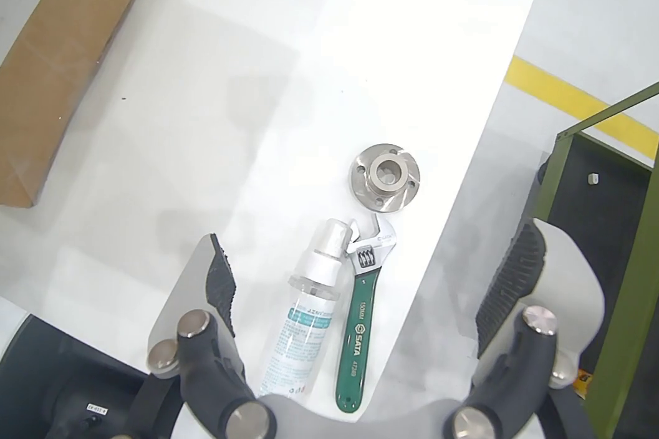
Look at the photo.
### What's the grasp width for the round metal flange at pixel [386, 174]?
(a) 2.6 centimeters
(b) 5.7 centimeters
b

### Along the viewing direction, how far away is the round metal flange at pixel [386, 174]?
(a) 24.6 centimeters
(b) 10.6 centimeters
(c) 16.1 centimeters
a

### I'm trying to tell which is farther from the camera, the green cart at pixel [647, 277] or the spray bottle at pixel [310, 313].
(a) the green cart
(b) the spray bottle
a

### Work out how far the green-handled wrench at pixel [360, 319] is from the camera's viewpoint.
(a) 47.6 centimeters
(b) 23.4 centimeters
b

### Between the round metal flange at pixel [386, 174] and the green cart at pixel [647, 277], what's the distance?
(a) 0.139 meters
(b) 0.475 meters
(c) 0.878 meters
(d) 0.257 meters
b

